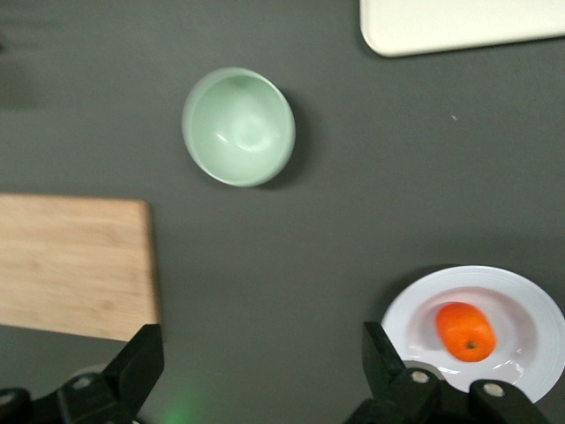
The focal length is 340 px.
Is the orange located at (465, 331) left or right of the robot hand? right
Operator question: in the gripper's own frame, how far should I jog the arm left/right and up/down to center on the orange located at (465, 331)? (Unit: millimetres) right: 225, down: 97
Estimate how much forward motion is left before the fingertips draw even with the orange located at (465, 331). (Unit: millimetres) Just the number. 233
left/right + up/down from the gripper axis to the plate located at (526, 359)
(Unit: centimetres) right: 31.8, down: 14.5
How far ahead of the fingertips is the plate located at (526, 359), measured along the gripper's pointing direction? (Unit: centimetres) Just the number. 25.8
